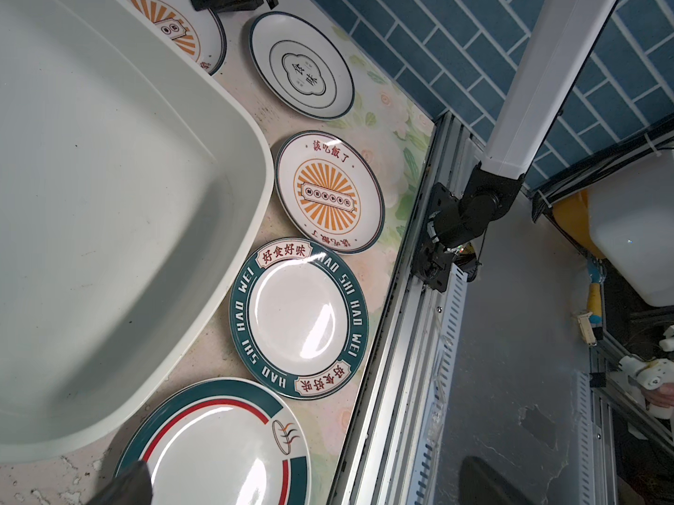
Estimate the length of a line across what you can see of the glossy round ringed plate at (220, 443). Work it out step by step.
Actual span ≈ 17.8 cm
Edge pixels: (119, 461), (309, 461)
Apparent span = 309 − 119 = 190 px
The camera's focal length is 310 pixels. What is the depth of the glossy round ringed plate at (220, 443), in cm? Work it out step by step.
Distance = focal length × actual span ÷ apparent span = 310 × 17.8 ÷ 190 = 29.0 cm
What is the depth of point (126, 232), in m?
0.311
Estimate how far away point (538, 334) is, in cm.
62.1
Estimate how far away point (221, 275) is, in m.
0.273
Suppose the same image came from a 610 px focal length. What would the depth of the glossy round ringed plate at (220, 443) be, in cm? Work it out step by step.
Distance = focal length × actual span ÷ apparent span = 610 × 17.8 ÷ 190 = 57.1 cm
